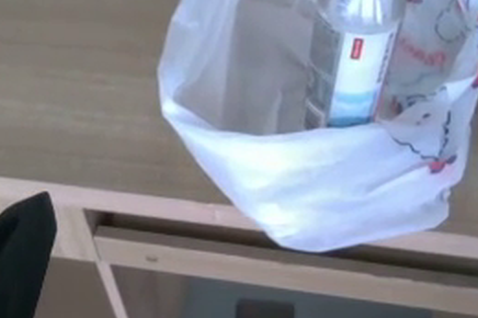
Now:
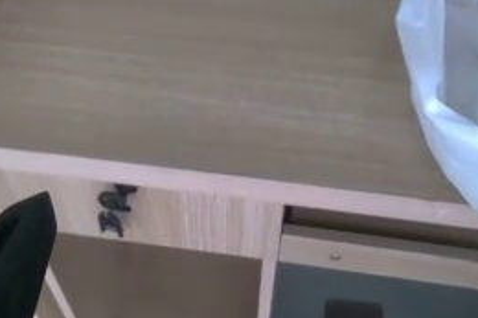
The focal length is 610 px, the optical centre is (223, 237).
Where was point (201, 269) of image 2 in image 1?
hidden
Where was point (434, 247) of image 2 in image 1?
[244, 248]
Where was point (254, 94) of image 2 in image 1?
[54, 96]
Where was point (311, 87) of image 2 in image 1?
[114, 88]
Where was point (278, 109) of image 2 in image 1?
[74, 111]
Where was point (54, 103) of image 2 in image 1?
out of view
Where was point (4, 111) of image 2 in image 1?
out of view
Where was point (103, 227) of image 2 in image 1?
out of view
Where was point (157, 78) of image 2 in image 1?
out of view
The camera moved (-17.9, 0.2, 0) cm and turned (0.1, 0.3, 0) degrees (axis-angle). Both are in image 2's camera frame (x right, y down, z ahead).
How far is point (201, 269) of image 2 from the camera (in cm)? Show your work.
Match in image 1: hidden, so can't triangulate
Depth by eye ≈ 107.9 cm
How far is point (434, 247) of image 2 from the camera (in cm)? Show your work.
Match in image 1: (244, 248)
Lens distortion: small
Corrected for the turn = (244, 248) rotated by (-0.1, -0.3, 0) degrees = (241, 249)
Parallax in x = 241 − 434 = -193 px
Pixels from centre = 241 − 223 = 18 px
Depth = (focal length × move right − pixels from centre × move ahead) / parallax = (610 × (-17.9) − 18 × 0) / (-193) = (-10919 − 0) / (-193) = -10919 / (-193) = 56.6 cm
